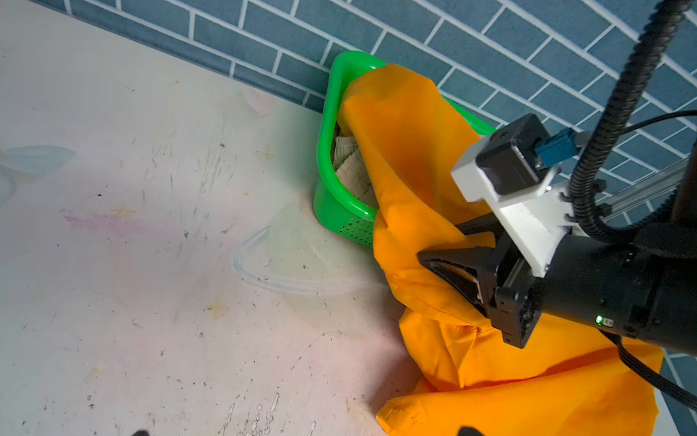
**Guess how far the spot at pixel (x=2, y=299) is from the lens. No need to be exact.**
21 cm.

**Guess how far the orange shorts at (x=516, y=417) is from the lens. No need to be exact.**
29 cm.

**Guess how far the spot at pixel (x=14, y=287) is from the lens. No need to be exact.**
22 cm.

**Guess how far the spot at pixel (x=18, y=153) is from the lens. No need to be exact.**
28 cm.

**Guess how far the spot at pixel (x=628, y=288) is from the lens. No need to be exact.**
19 cm.

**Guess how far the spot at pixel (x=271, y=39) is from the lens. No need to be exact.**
46 cm.

